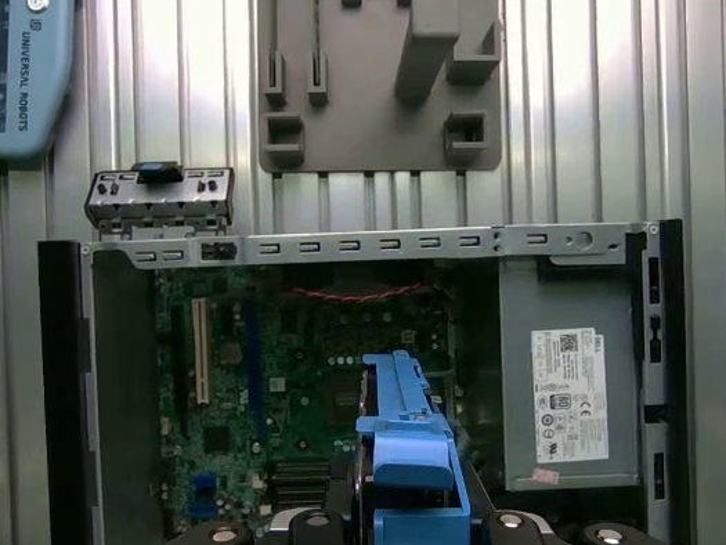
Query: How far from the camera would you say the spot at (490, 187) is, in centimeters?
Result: That's 47.3 centimeters.
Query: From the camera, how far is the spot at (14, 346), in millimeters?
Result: That's 472 millimeters.
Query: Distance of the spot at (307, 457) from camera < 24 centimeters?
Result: No
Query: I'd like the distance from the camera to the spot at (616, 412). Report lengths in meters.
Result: Close to 0.317 meters.
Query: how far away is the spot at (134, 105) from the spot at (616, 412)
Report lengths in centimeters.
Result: Close to 44.1 centimeters.
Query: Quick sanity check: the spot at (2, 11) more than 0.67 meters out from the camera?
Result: No
